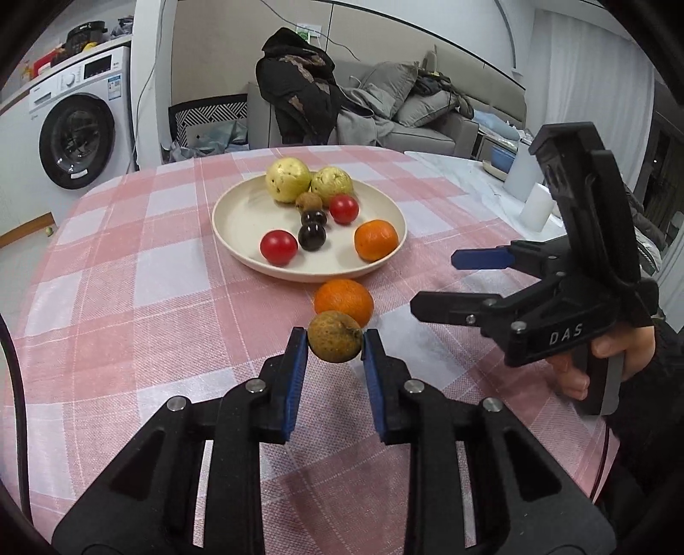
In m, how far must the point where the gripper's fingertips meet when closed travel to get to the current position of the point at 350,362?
0.050

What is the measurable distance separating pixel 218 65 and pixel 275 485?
196.6 centimetres

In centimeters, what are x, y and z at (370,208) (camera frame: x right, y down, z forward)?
(4.2, -7.2, 31.2)

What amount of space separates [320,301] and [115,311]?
6.90 inches

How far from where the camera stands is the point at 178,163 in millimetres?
388

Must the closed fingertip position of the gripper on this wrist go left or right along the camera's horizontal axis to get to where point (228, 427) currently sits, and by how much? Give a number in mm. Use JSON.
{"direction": "left", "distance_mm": 29}

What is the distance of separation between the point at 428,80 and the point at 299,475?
6.423 ft

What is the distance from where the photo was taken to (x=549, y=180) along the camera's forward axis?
0.465 ft

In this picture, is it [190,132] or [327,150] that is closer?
[327,150]

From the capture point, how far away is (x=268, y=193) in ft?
1.026

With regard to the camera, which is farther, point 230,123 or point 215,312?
point 230,123

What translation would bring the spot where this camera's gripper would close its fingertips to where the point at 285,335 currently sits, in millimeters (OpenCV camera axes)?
(-35, 13, 47)

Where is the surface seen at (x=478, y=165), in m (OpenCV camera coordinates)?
(0.669, -0.477, 1.036)

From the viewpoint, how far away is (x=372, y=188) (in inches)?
12.36

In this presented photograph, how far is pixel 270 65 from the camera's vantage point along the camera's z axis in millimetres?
841

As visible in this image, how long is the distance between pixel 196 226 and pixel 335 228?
0.154 meters

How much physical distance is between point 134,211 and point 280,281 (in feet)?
0.785

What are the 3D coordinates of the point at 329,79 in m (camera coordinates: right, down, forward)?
(-0.030, -0.935, 1.064)

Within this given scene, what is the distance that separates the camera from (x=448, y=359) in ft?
0.584

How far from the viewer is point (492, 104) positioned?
2170 mm

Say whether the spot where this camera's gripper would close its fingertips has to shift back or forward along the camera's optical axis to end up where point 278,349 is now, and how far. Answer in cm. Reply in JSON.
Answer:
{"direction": "forward", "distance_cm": 3.9}

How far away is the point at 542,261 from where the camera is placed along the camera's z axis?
0.527ft

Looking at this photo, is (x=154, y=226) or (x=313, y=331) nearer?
(x=313, y=331)

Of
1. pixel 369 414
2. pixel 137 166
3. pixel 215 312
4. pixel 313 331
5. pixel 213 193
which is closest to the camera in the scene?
pixel 313 331

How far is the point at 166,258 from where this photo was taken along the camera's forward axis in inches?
8.48

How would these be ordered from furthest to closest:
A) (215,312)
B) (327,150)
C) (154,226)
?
(327,150)
(154,226)
(215,312)

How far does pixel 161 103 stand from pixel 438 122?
177.7cm
